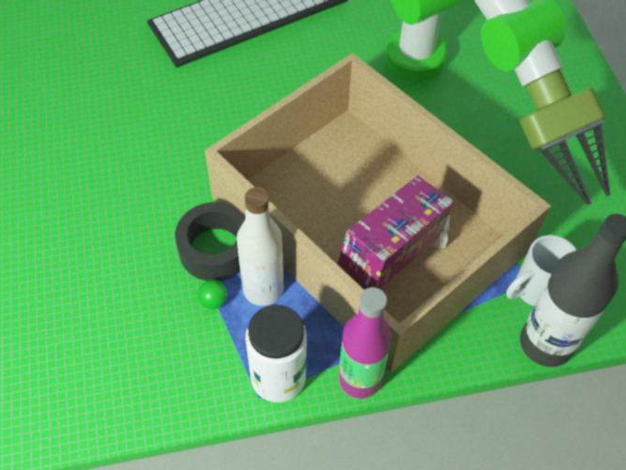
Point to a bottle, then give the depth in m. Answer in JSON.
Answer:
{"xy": [575, 297], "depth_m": 0.962}

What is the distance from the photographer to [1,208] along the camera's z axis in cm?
124.8

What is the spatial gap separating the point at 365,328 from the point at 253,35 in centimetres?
72.2

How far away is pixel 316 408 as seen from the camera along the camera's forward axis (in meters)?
1.078

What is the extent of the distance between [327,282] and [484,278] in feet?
0.740

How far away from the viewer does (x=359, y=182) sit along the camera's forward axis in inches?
50.50

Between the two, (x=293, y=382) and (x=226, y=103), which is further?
(x=226, y=103)

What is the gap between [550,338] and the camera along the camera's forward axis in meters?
1.056

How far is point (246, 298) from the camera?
3.826ft

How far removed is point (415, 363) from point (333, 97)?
45.9cm

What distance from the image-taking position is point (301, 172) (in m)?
1.291

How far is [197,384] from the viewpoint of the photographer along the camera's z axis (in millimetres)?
1094

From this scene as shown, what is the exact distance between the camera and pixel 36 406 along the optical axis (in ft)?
3.518

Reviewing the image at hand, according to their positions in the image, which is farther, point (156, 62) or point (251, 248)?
point (156, 62)

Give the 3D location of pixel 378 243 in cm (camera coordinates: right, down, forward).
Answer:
(8.7, 1.2, 106.1)

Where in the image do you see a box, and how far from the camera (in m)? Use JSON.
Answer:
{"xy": [394, 233], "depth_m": 1.076}

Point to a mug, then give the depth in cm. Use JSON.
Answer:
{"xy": [532, 274], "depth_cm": 110.9}

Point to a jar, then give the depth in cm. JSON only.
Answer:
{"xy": [277, 352], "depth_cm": 95.4}

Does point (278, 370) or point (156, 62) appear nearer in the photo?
point (278, 370)

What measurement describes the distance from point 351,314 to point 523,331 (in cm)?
24.4

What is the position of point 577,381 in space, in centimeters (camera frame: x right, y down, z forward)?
(58.5, 32.5, 178.0)
